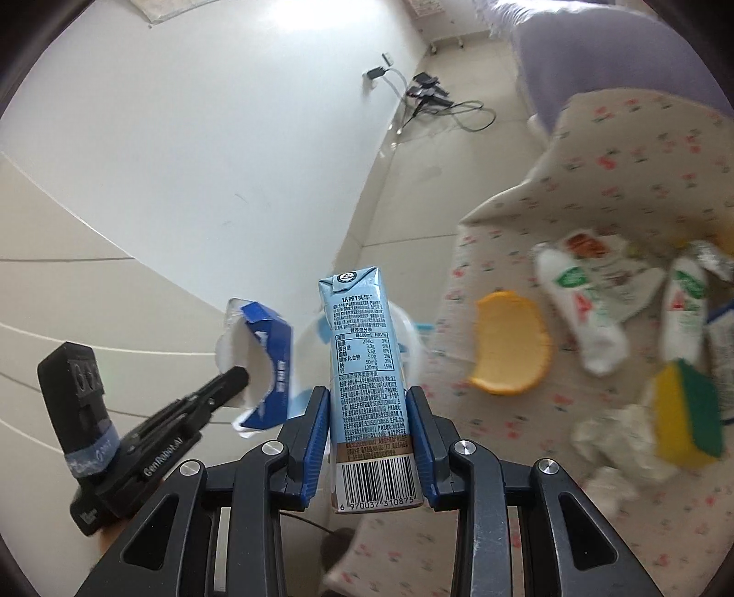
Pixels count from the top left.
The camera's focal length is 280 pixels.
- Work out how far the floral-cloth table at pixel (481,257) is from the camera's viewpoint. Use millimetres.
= 258
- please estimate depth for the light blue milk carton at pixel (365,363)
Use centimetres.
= 11.5
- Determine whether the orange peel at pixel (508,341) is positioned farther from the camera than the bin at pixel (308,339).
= no
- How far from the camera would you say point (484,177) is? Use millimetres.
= 736
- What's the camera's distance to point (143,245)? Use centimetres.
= 35.2
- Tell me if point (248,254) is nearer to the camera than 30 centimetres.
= no
